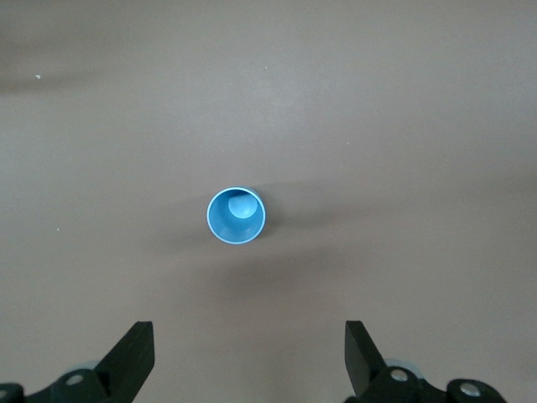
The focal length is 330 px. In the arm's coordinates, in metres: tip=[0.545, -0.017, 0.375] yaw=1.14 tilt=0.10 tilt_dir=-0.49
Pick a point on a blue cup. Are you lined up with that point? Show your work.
Blue cup: pixel (236, 211)
Going straight down, the gripper lands at: (264, 210)
Error right in the image ≈ -0.051 m
Error up in the image ≈ -0.019 m
Image right, in the arm's axes = (cos(yaw), sin(yaw)) = (cos(1.14), sin(1.14)) = (0.418, 0.909)
Image up, in the arm's axes = (-sin(yaw), cos(yaw)) = (-0.909, 0.418)
Move = error right · image right + error up · image up = -0.051 · (0.418, 0.909) + (-0.019) · (-0.909, 0.418) = (-0.004, -0.054) m
Target = tip + move = (0.545, -0.017) + (-0.004, -0.054) = (0.541, -0.071) m
Distance to move = √((-0.004)² + (-0.054)²) = 0.054 m
Lined up (within 0.02 m)? 0.054 ≥ 0.02, so no
